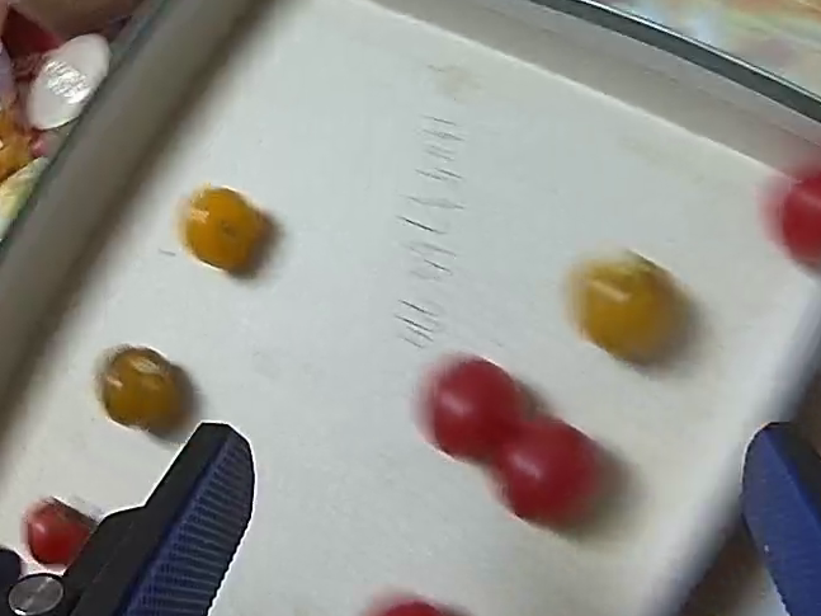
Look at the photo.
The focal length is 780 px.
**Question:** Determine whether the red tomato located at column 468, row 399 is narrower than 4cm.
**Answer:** Yep.

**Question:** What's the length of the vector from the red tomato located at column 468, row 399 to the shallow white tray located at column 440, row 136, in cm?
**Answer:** 7.9cm.

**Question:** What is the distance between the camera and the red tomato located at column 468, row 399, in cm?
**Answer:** 16.7cm.

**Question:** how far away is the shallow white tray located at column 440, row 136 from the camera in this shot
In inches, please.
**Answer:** 8.4in.

